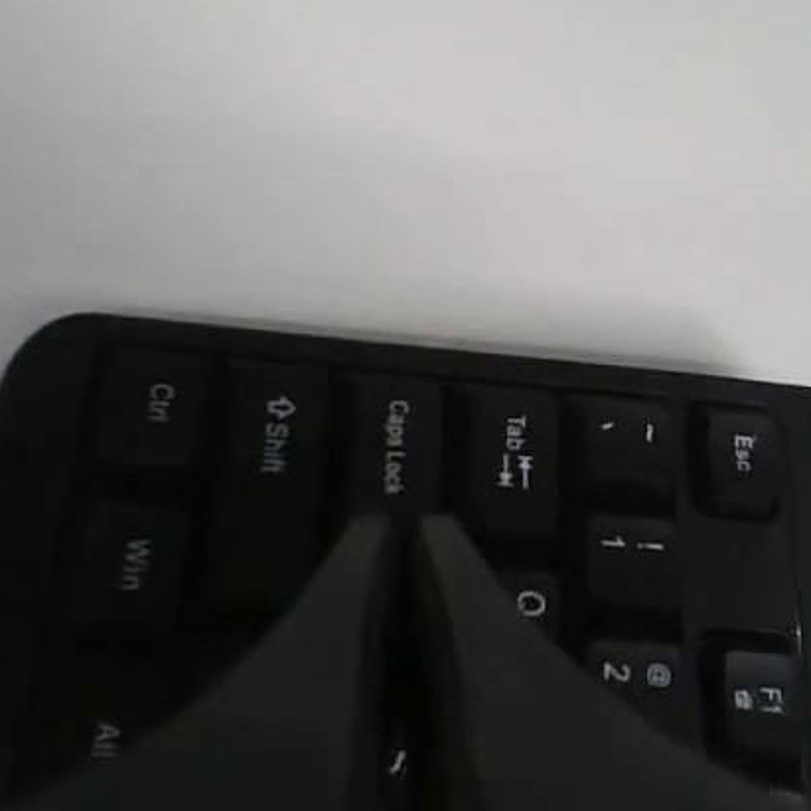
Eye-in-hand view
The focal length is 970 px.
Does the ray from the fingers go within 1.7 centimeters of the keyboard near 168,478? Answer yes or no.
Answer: no
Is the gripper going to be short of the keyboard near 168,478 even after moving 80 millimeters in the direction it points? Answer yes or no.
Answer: no
